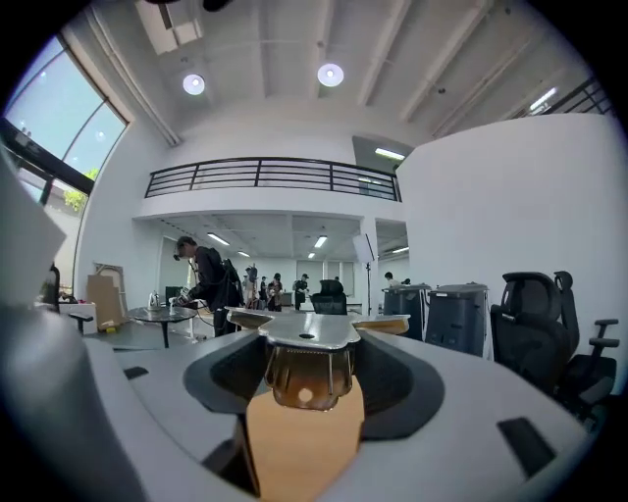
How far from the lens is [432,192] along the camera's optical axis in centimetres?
223.1

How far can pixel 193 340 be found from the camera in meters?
2.080

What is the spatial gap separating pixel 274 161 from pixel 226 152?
1366 mm

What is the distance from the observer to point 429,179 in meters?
2.259

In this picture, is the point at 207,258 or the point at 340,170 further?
the point at 340,170

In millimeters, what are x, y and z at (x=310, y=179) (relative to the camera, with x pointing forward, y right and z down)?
(3142, -61, -1689)

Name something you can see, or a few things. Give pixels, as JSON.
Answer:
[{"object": "clip", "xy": [300, 337]}]

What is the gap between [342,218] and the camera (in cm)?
303.3

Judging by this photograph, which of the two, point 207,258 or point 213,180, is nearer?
point 207,258

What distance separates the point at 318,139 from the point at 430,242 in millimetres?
3711

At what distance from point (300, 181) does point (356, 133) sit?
261.9 cm

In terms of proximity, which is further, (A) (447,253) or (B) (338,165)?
(B) (338,165)

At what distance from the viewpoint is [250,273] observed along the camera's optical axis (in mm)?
2646

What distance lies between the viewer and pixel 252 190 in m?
2.674

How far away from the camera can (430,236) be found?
2.357m

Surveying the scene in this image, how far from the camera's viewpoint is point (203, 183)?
273.7cm

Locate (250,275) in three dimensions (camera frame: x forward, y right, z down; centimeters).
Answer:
(263.2, -116.5, 38.2)

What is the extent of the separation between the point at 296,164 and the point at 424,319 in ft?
12.871
